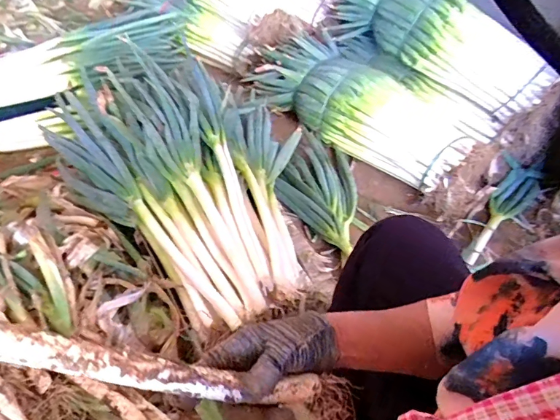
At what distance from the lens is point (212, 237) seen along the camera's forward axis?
855 mm

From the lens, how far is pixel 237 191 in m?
0.938

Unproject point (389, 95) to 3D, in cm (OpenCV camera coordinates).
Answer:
(34.5, -36.3, 132.7)

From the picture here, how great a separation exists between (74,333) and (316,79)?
3.506ft

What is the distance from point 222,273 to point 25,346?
20.38 inches

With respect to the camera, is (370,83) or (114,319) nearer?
(114,319)

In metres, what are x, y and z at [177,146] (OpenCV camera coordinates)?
(-0.226, -0.141, 0.926)

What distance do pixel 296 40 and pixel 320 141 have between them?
1.411 feet

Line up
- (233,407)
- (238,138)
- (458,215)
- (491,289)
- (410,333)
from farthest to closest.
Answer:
1. (458,215)
2. (238,138)
3. (410,333)
4. (233,407)
5. (491,289)

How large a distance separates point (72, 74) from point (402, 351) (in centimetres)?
137.3

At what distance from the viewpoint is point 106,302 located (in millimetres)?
771

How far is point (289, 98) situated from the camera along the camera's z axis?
1.484m

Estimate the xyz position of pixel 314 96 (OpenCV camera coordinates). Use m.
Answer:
(0.115, -0.377, 1.396)

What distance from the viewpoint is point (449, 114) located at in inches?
50.33

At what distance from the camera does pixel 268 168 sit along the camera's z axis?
1153mm

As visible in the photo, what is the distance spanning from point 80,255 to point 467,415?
2.516 feet

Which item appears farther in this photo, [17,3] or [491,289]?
[17,3]

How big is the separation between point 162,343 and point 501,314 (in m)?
0.604

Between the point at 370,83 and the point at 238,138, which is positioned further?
the point at 370,83

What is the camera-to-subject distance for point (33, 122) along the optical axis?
1295 mm

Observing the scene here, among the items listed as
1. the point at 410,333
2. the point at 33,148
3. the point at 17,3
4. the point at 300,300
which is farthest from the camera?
the point at 17,3

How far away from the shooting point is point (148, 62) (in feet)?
3.594

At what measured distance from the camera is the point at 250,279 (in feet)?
2.557
